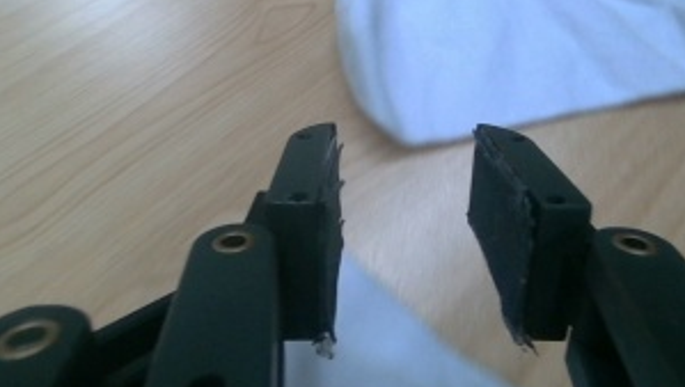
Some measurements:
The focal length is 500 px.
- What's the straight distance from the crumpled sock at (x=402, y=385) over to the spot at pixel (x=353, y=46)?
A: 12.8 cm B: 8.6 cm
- A
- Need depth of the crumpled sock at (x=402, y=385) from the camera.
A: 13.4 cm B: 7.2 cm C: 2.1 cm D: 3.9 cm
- A
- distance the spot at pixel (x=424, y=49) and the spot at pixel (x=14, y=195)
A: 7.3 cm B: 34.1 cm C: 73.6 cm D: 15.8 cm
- D
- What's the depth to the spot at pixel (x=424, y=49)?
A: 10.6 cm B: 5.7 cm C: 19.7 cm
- C
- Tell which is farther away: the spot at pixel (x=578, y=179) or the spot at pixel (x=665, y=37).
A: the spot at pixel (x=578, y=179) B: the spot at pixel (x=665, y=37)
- B
